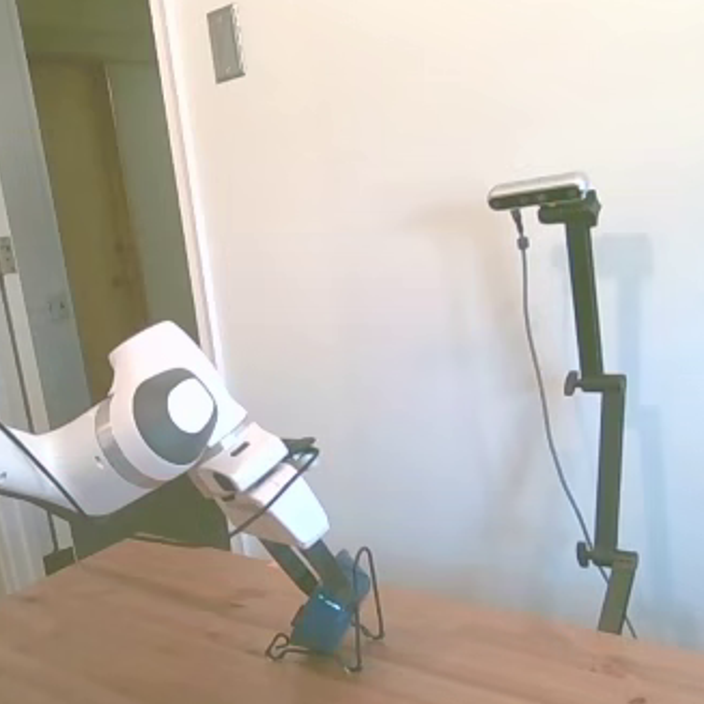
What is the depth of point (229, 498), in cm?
85.8
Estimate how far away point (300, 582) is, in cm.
94.4
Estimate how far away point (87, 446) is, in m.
0.759
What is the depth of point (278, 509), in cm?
78.9
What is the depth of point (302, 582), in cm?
94.5
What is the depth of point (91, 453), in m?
0.757
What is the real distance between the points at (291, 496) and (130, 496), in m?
0.151
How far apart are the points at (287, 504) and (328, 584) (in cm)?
11.4
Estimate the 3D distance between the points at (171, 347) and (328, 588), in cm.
28.9
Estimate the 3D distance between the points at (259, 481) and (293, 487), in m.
0.034
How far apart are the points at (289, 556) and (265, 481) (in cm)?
17.1
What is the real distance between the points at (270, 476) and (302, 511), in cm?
4.5
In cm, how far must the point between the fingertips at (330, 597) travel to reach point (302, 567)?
5.1
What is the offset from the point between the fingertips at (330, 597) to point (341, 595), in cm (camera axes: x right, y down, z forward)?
0.7, -1.2, -5.1
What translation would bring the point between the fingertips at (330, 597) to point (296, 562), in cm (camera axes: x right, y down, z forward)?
-3.6, -3.3, 2.9
